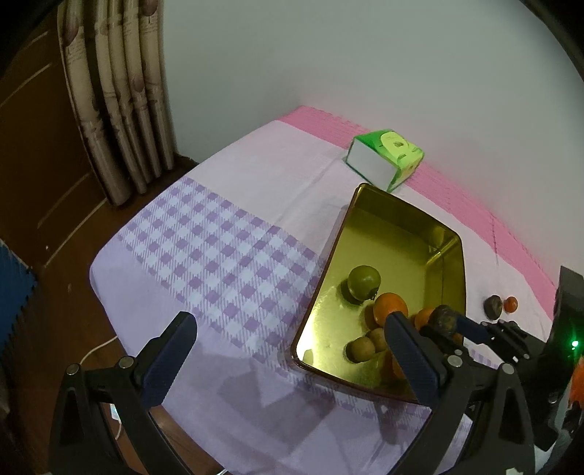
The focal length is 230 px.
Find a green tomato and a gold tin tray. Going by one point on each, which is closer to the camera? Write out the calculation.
Green tomato: at (364, 281), depth ≈ 21.7 cm
Gold tin tray: at (416, 254), depth ≈ 28.7 cm
Comparison: 21.7 < 28.7
Closer to the camera: green tomato
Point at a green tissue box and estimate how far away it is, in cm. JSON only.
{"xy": [380, 155], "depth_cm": 31.6}
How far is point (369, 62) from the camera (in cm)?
34.8
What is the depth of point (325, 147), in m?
0.398
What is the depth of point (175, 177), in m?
1.015
